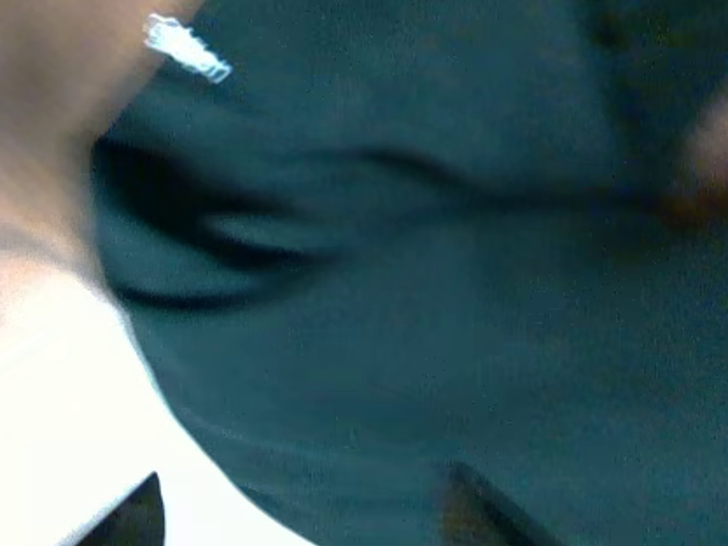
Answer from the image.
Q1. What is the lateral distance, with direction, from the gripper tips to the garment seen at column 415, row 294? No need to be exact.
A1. right by 5 centimeters

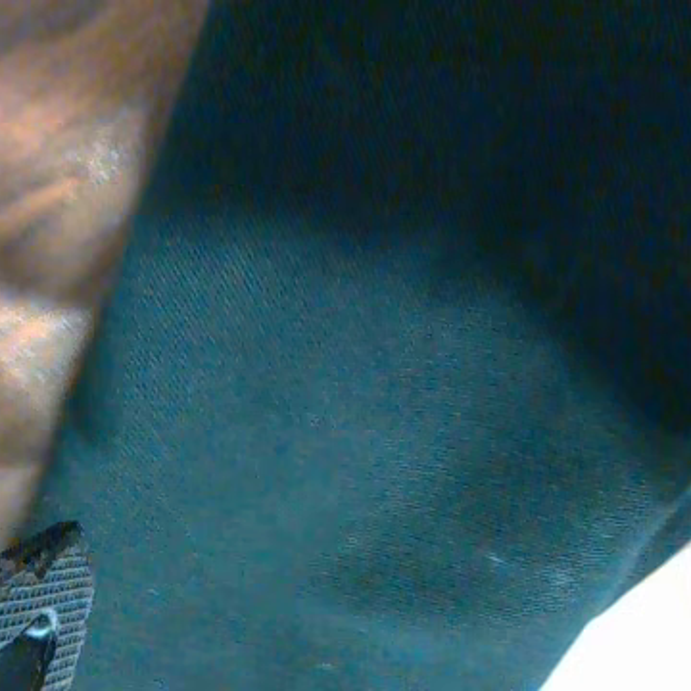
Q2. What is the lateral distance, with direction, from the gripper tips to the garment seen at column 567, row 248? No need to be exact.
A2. right by 3 centimeters

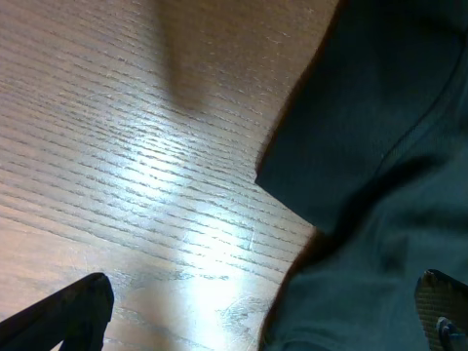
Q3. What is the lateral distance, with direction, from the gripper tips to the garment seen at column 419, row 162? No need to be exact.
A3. right by 9 centimeters

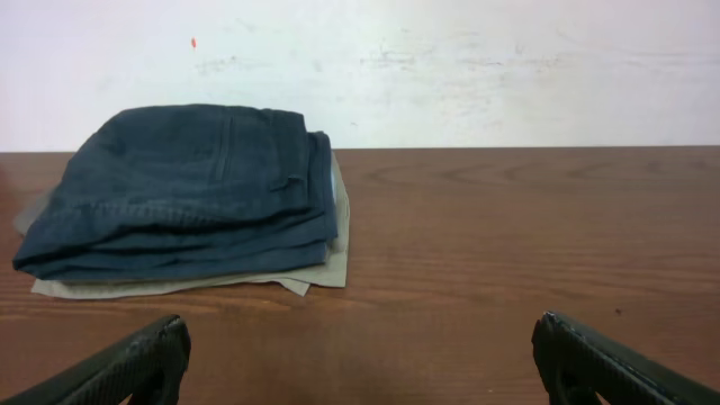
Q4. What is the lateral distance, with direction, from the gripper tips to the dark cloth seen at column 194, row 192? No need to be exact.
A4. left by 16 centimeters

